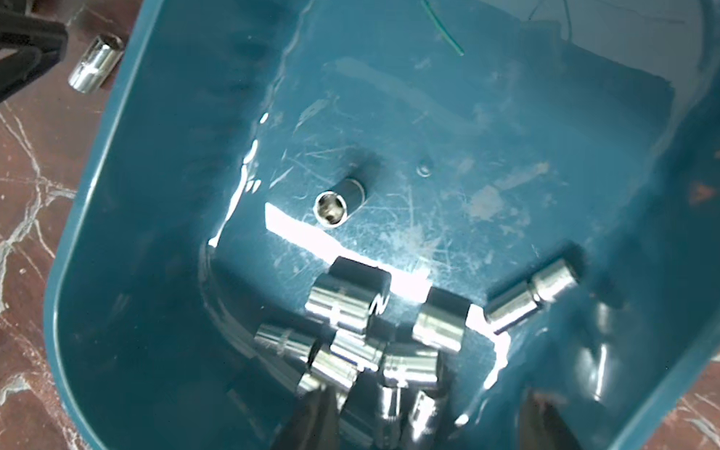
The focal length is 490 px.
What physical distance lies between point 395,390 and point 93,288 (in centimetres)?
11.6

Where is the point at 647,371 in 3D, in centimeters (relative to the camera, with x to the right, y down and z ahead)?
(7.4, 3.4, 12.4)

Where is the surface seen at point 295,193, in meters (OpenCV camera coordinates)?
(-0.026, -0.014, 0.209)

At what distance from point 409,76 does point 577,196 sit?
0.243 ft

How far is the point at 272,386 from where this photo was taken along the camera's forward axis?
9.18 inches

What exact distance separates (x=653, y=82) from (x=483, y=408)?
5.22 inches

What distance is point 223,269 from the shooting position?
0.759 feet

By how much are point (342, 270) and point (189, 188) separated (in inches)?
2.67

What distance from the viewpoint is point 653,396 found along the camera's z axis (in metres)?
0.12

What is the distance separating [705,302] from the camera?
0.11 meters

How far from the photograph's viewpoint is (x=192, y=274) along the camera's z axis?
229 millimetres

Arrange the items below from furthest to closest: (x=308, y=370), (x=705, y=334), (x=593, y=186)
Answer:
(x=308, y=370), (x=593, y=186), (x=705, y=334)

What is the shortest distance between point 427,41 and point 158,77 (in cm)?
9.0

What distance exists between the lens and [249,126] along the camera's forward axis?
0.20 m

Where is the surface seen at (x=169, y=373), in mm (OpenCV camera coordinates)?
(-73, 52, 216)

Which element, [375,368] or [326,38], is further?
[375,368]

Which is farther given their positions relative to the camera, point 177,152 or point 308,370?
point 308,370

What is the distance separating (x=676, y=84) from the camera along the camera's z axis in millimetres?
148

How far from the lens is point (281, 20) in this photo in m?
0.18

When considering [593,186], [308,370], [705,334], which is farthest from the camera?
[308,370]

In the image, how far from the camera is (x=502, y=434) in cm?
19.1

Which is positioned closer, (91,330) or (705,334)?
(705,334)

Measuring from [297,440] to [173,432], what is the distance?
0.449 feet
